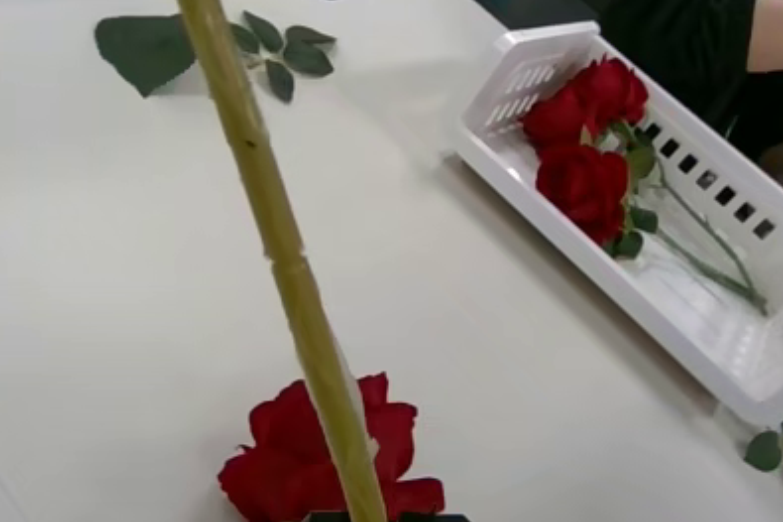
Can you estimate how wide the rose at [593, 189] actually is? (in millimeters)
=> About 75 millimeters across.
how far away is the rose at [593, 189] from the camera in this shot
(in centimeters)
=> 66.3 centimeters from the camera.
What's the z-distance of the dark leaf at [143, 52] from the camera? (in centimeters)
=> Its depth is about 55.8 centimeters.
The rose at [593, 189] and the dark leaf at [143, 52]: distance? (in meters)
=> That's roughly 0.380 meters.
